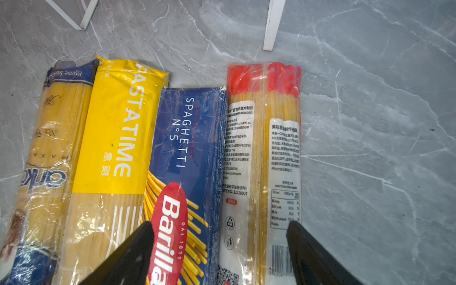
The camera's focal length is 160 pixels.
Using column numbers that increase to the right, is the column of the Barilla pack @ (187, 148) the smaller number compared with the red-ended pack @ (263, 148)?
yes
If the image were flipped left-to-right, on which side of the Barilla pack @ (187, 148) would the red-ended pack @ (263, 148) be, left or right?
left
